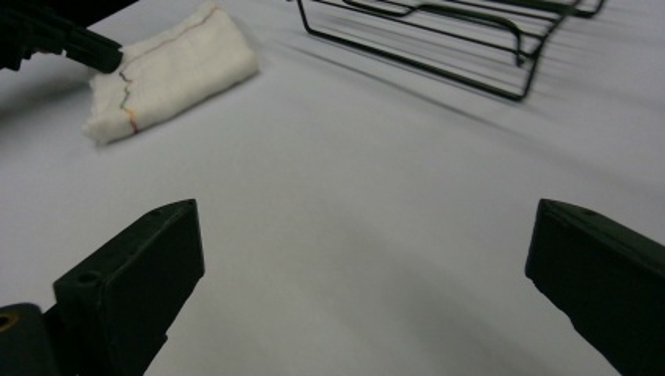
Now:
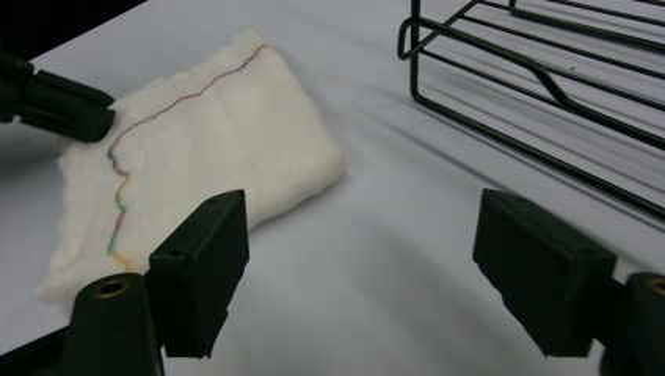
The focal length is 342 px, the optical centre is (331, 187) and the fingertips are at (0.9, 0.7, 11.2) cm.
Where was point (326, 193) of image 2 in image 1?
[247, 80]
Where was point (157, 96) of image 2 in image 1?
[150, 43]
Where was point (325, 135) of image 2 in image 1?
[246, 48]
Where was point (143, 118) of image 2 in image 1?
[140, 53]
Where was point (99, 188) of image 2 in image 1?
[114, 88]
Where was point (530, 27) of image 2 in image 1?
out of view
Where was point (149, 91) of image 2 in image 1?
[145, 41]
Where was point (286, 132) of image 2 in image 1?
[224, 49]
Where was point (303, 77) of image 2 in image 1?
[243, 28]
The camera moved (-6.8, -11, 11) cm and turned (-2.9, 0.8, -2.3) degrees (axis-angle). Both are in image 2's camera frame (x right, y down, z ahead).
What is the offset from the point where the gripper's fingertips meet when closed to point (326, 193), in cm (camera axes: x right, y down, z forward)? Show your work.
In image 1: (247, 80)
Lens distortion: small
Corrected for the turn = (247, 80) rotated by (2.9, -0.8, 2.3) degrees = (245, 57)
Shift in y = 57 - 193 = -136 px
Pixels from centre = 57 - 187 = -130 px
Depth = (focal length * move down - pixels from centre * move ahead) / shift = (342 * (-11) - (-130) * 11) / (-136) = (-3762 - (-1430)) / (-136) = -2332 / (-136) = 17.1 cm
Right of the camera = (x - centre x) * depth / focal length = (326 - 331) * 17.1 / 342 = -0.2 cm
Down from the camera = (y - centre y) * depth / focal length = (193 - 187) * 17.1 / 342 = 0.3 cm
Offset = (right, down, depth) - fingertips = (-0.2, 0.3, 17.1) - (0.9, 0.7, 11.2) = (-1.1, -0.4, 5.9) cm
If I closed now, would that point be between the fingertips? no
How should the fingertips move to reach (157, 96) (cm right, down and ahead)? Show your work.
In image 1: (150, 43)
Lens distortion: small
Corrected for the turn = (150, 43) rotated by (2.9, -0.8, 2.3) degrees = (146, 13)
Shift in y = 13 - 96 = -83 px
Pixels from centre = 13 - 187 = -174 px
Depth = (focal length * move down - pixels from centre * move ahead) / shift = (342 * (-11) - (-174) * 11) / (-83) = (-3762 - (-1914)) / (-83) = -1848 / (-83) = 22.3 cm
Right of the camera ≈ -11.5 cm
Down from the camera ≈ -6.0 cm
Offset = (right, down, depth) - fingertips = (-11.5, -6.0, 22.3) - (0.9, 0.7, 11.2) = (-12.4, -6.7, 11.1) cm
If I closed now, would that point be between the fingertips? no
